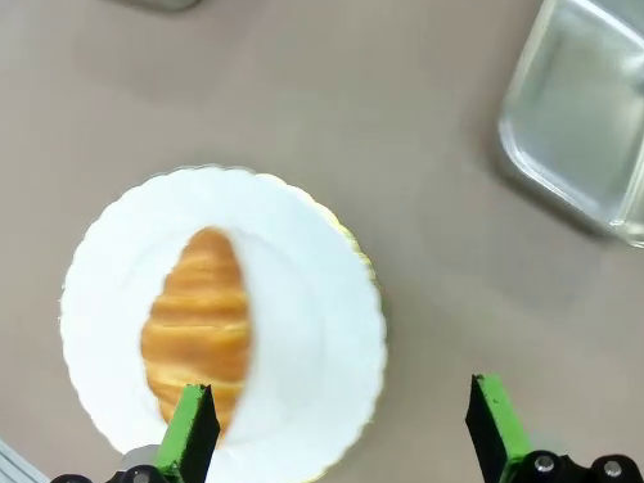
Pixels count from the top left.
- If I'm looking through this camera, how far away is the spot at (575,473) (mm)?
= 85
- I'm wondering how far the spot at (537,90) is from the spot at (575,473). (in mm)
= 268
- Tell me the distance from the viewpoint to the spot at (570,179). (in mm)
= 282
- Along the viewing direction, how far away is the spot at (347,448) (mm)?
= 291
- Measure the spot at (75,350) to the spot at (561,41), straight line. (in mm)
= 411
